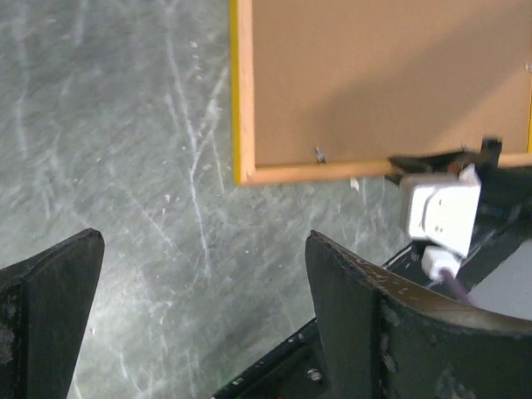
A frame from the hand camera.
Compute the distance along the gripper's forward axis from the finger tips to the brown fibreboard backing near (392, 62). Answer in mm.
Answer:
298 mm.
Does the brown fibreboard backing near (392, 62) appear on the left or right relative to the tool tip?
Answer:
Right.
